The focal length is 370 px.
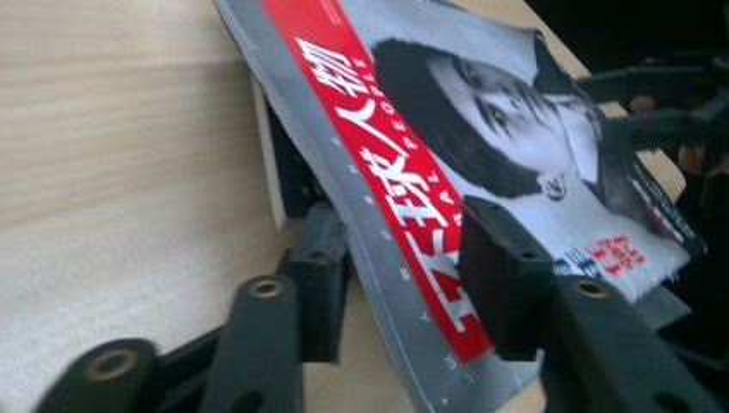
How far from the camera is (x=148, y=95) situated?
0.598 feet

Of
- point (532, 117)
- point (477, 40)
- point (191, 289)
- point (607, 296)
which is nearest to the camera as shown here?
point (607, 296)

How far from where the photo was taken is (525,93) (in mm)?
237

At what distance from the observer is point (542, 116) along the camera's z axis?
0.231 m

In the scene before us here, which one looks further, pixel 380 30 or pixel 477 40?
pixel 477 40

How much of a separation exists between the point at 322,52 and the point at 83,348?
145 millimetres

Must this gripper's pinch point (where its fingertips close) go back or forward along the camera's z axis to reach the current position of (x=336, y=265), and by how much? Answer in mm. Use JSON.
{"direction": "back", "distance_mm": 40}

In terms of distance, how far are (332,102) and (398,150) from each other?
32 mm

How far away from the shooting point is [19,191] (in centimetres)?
13.8

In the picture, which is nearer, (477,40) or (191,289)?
(191,289)

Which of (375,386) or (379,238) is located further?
(375,386)

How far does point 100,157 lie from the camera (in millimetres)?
157

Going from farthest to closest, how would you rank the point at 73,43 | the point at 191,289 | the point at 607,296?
the point at 73,43 → the point at 191,289 → the point at 607,296

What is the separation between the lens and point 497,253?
8.0 centimetres

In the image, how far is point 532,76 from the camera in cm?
25.4

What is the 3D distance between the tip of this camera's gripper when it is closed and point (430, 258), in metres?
0.014

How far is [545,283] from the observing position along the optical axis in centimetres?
7.4

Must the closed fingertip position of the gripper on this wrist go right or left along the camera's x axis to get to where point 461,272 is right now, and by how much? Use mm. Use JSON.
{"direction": "right", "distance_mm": 18}

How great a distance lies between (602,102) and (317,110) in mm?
279

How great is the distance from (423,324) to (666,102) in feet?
0.963

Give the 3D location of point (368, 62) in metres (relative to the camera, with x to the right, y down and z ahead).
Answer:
(0.001, -0.069, 0.180)

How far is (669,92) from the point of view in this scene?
27.0 centimetres

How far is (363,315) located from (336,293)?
106mm

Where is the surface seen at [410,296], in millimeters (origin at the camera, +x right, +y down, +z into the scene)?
(12, 24, 97)

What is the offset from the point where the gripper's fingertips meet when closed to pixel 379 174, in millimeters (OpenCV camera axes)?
(-5, -18, 17)

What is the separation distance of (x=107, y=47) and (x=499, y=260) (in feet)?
0.692

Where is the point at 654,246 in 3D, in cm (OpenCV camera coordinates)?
(16.4, 2.3, 21.1)
